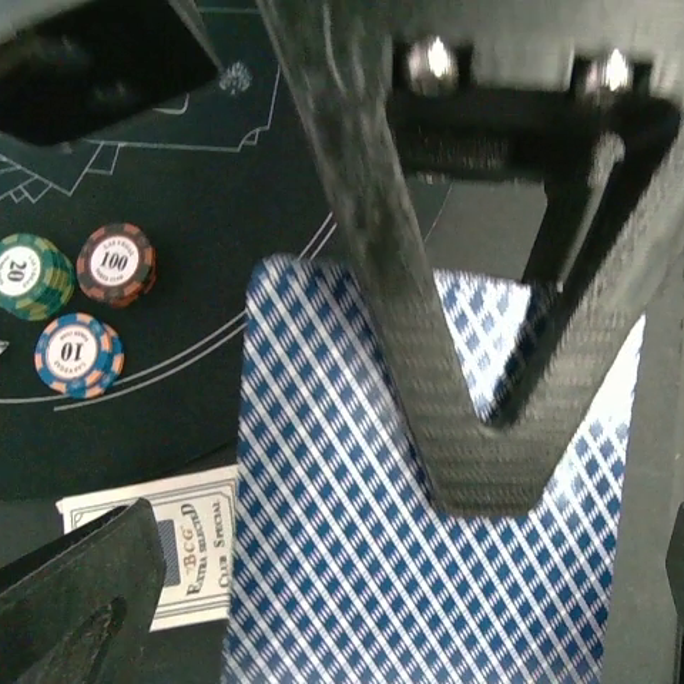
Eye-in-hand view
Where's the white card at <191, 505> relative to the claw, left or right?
Left
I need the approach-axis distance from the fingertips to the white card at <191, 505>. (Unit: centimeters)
12.2 cm
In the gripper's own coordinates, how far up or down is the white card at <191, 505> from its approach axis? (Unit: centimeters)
10.2 cm down
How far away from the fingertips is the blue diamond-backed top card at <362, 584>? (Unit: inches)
0.5 in
